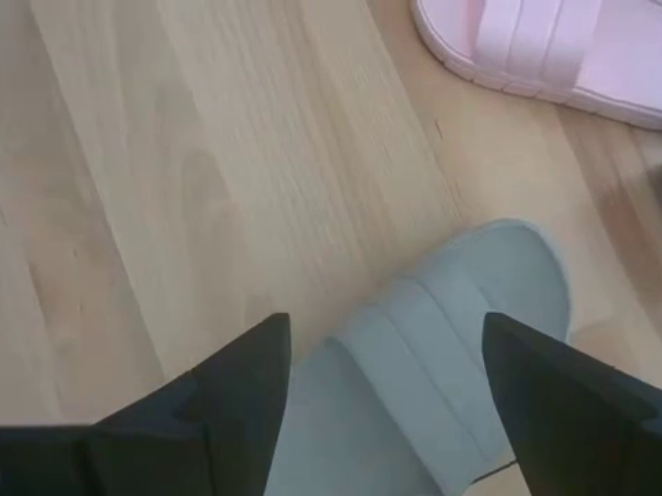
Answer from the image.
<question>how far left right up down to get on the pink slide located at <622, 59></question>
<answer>right by 7.2 inches; up by 2.8 inches</answer>
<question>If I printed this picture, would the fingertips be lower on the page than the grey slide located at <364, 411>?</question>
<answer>no</answer>
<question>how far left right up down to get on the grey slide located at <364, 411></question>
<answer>left by 0.1 inches; down by 3.9 inches</answer>
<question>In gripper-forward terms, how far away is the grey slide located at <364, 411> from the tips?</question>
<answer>3.5 inches</answer>
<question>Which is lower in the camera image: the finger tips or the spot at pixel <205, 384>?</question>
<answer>the spot at pixel <205, 384></answer>
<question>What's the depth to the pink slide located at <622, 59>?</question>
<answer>12.5 inches</answer>
